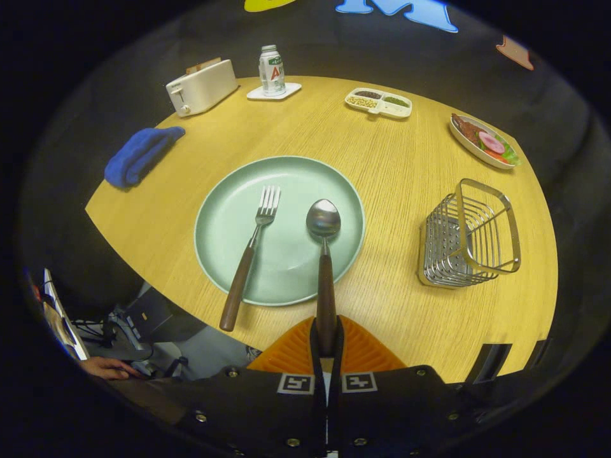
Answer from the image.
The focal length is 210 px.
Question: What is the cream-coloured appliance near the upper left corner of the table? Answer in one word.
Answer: Toaster

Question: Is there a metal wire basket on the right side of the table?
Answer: Yes, there is.

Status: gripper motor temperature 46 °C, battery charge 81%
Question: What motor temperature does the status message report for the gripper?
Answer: 46 °C

Question: When you look at this photo, can you tell me which of the two, the pale green plate @ (216,229) or the wooden-handled fork @ (251,254), is positioned farther away from the camera that took it?
Answer: The pale green plate.

Question: Estimate the distance from the camera to the spot at pixel (283,147).
Answer: 344 mm.

Question: How much distance separates the camera from the spot at pixel (422,296)?
Answer: 206 mm.

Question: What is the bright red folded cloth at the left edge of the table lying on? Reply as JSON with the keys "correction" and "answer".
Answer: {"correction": "The folded cloth is blue, not red.", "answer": "the table"}

